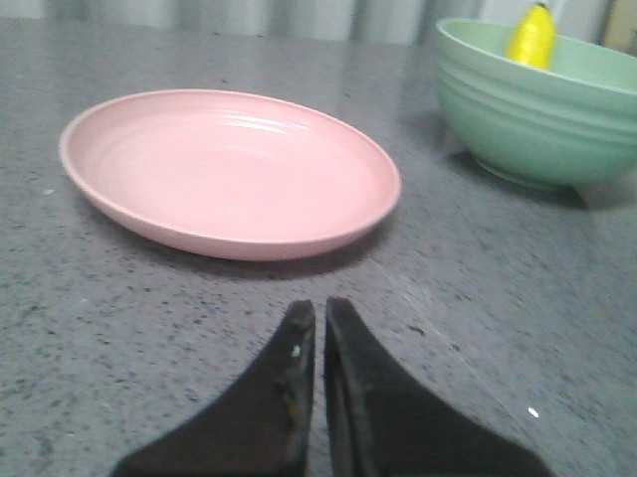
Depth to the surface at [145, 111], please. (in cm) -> 33.8 cm.
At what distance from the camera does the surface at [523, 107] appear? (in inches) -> 12.7 in.
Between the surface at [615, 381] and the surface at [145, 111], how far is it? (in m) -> 0.315 m.
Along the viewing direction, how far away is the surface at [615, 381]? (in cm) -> 22.9 cm.
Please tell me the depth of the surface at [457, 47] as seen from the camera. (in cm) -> 34.6 cm.
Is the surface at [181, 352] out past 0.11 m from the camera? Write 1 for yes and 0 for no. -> 1
